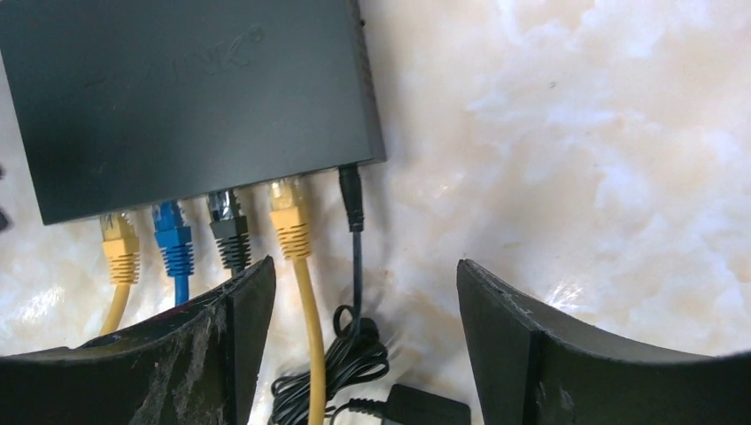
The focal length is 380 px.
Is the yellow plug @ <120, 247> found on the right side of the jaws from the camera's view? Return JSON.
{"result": false}
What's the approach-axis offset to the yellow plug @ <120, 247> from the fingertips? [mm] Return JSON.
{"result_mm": 22}
